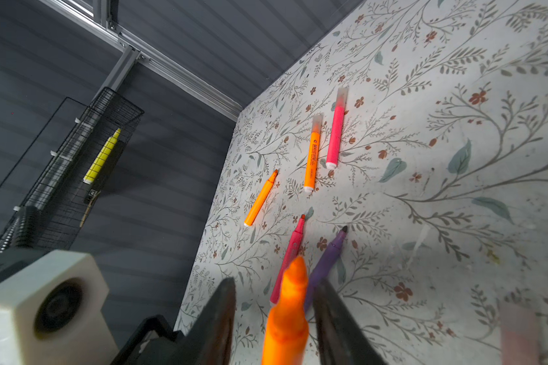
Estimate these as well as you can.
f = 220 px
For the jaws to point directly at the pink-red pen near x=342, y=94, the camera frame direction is up.
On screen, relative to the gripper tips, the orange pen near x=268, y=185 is higher.
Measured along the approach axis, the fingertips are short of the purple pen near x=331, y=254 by 0.120 m.
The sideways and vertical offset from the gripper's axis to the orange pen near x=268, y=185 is 0.010 m to the left and 0.138 m down.
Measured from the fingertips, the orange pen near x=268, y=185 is 0.334 m away.
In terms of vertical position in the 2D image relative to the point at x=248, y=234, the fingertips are further down.
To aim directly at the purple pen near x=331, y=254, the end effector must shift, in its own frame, down.
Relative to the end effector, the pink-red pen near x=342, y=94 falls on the right.
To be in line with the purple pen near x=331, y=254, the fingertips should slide 0.067 m to the right.
